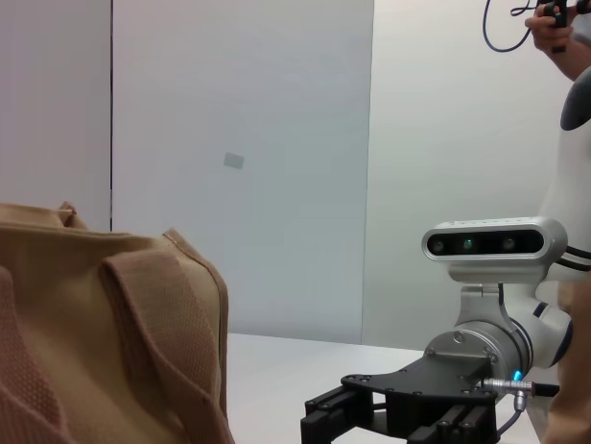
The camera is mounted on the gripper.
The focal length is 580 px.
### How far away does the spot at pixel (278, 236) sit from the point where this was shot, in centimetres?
Looks like 90.3 centimetres.

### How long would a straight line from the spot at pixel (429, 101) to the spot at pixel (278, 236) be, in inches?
About 42.8 inches.

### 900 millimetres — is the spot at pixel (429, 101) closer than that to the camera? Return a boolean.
false

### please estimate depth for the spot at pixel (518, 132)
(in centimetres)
178.4 centimetres or so.

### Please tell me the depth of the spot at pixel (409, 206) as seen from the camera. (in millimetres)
1873 millimetres.

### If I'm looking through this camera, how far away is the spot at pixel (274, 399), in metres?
About 0.666 metres.

